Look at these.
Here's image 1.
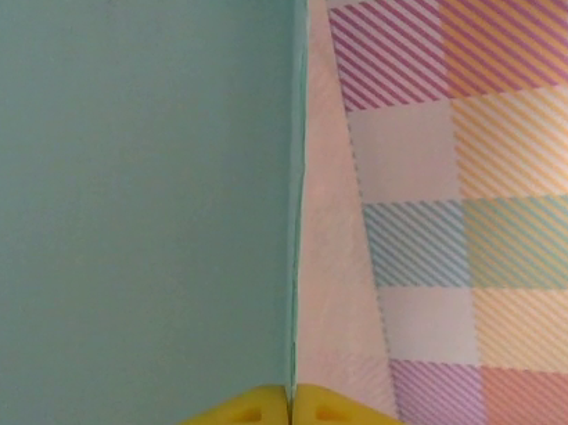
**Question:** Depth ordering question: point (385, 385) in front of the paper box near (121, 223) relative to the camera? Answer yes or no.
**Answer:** no

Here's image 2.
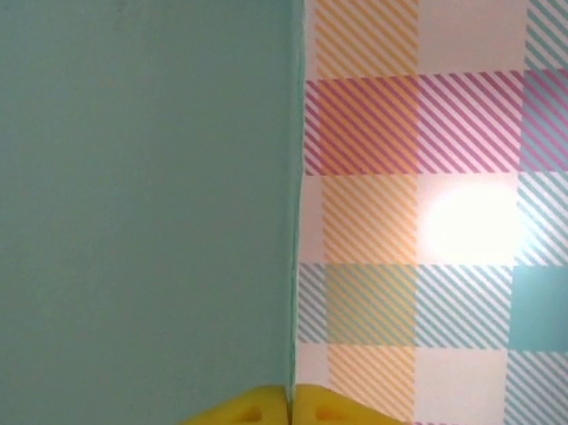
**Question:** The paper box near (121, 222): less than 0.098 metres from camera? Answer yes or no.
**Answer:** no

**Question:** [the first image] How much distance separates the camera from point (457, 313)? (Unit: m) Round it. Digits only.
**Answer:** 0.52

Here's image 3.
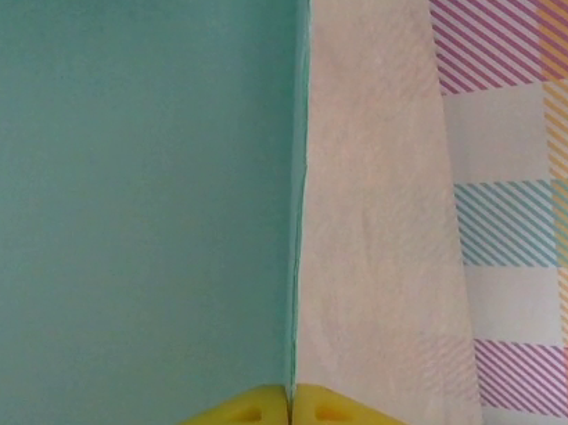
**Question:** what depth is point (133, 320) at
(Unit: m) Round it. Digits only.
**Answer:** 0.16

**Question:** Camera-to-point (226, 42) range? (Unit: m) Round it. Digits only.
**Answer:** 0.17

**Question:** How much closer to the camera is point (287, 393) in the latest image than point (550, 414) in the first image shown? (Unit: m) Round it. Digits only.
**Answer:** 0.43

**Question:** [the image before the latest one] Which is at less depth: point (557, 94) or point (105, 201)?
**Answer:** point (105, 201)

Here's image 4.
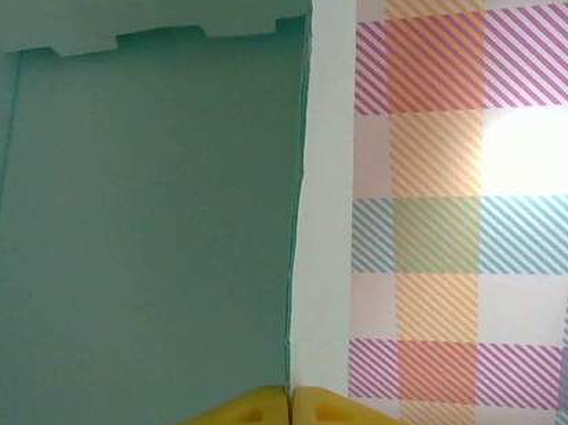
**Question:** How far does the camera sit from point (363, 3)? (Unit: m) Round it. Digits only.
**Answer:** 0.50

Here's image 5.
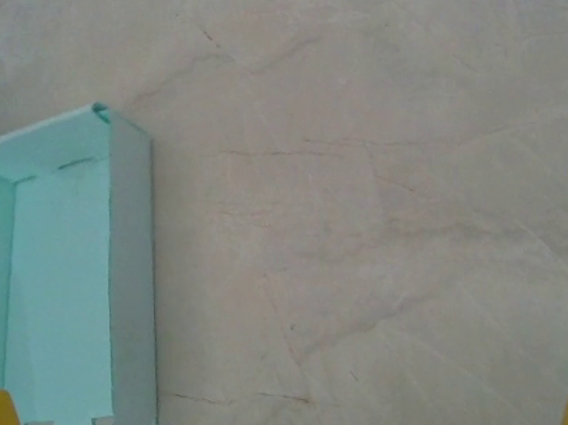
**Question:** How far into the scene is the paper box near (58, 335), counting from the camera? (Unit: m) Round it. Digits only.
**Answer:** 0.29

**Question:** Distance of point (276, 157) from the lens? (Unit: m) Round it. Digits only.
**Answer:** 0.27

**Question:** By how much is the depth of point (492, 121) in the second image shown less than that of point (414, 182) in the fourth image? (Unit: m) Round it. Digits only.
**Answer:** 0.08

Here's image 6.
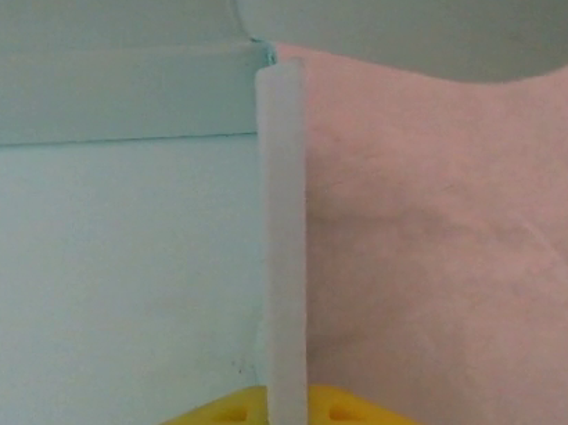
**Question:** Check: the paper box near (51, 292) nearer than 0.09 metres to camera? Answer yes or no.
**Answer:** no

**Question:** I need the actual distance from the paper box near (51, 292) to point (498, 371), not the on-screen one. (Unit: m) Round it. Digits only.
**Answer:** 0.10

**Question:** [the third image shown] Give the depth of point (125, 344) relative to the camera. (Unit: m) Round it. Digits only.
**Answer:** 0.16

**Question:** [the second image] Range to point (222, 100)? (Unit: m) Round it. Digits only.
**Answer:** 0.13

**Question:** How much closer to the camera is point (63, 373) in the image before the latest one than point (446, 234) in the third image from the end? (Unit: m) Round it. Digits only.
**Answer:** 0.29

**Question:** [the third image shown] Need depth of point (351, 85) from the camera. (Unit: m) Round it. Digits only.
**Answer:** 0.34

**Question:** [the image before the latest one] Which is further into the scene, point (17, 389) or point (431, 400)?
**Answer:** point (17, 389)

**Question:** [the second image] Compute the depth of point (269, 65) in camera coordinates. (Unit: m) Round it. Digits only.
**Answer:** 0.13

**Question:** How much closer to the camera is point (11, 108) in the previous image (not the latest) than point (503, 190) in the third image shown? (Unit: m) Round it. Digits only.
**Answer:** 0.16

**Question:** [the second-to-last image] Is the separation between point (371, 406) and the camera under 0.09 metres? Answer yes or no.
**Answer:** no

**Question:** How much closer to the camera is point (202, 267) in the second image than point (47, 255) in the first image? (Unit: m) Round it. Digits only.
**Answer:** 0.04

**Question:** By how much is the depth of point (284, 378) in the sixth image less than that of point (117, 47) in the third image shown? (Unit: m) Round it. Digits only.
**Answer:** 0.09

